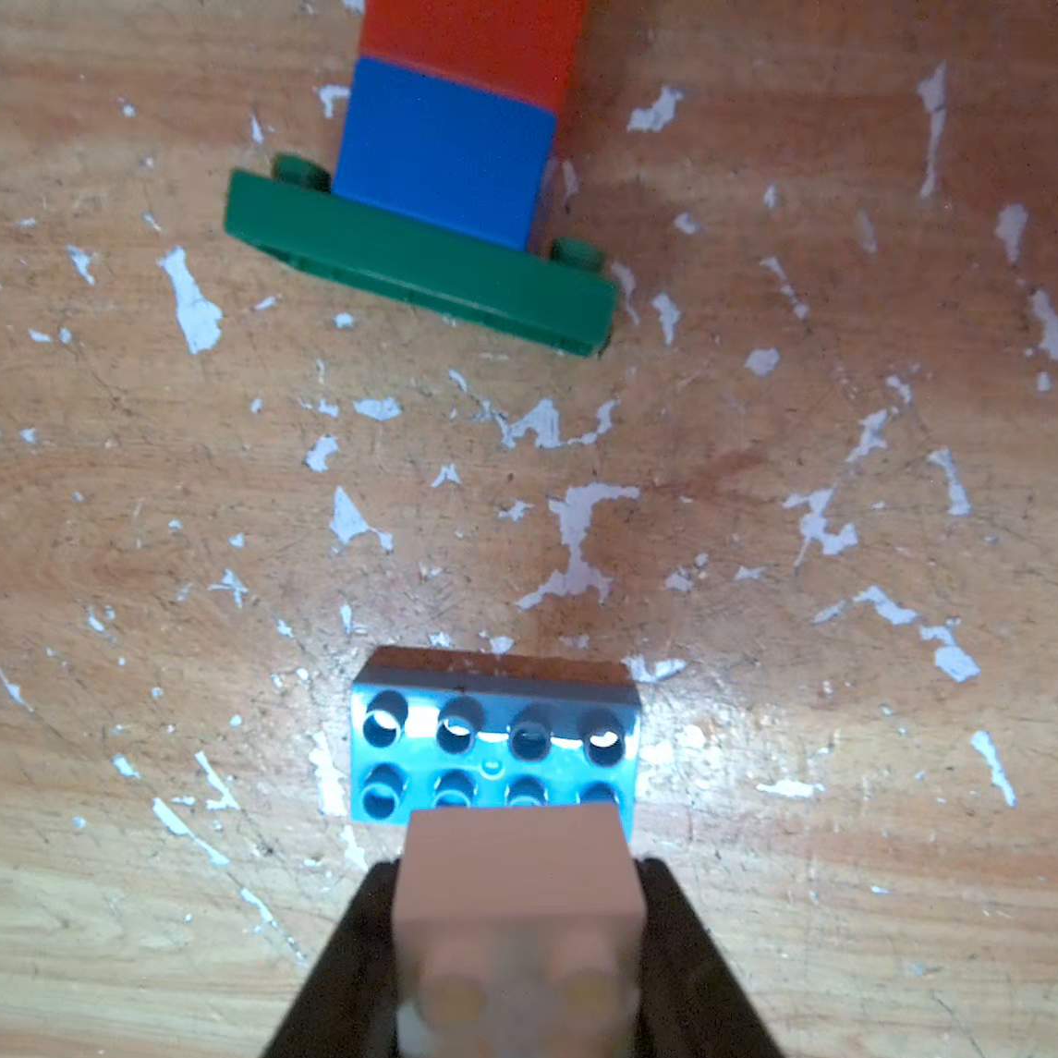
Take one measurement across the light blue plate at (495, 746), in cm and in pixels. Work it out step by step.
Real size ≈ 6.2 cm
Opposite edges: (350, 735), (641, 742)
Size in the image = √((641 - 350)² + (742 - 735)²) = 291 px
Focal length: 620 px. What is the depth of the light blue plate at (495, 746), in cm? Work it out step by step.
Distance from the camera = focal length × real size / size in the image = 620 × 6.2 / 291 = 13.2 cm
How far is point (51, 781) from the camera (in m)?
0.16
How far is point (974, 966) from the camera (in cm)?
15.1
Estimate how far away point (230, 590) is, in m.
0.14
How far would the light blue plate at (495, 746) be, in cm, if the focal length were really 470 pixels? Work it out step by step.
Distance from the camera = focal length × real size / size in the image = 470 × 6.2 / 291 = 10.0 cm
